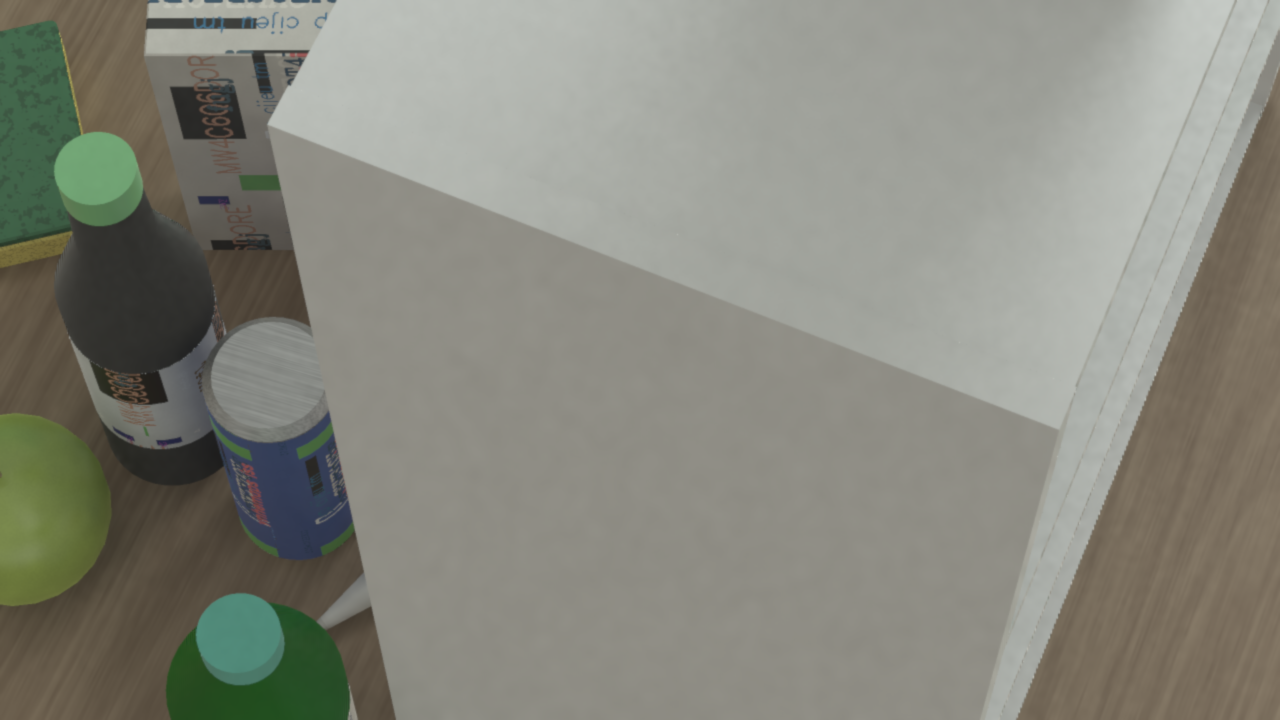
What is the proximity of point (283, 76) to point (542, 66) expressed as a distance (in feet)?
1.634

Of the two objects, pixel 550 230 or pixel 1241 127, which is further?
pixel 1241 127

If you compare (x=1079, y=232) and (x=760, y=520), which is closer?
(x=1079, y=232)

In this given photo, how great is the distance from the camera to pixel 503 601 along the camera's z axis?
110.7cm

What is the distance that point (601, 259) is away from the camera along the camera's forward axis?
0.843 meters

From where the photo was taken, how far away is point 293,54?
133.0cm

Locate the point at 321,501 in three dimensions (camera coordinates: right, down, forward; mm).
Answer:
(-128, 57, 1373)

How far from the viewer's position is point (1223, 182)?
148.4 centimetres

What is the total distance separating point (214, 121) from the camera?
1379mm

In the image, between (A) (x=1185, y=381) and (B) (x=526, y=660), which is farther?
(A) (x=1185, y=381)

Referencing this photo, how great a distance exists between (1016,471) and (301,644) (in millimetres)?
455

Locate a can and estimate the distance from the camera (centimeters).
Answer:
[278, 438], 130.7 centimeters

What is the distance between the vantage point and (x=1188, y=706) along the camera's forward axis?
139.8 cm

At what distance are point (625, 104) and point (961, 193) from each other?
0.087m

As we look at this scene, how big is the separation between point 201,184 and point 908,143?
0.629m

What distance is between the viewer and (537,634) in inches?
44.17

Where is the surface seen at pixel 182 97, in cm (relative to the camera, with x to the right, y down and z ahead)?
(-18.3, -10.5, 136.0)

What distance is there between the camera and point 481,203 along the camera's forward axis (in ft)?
2.773
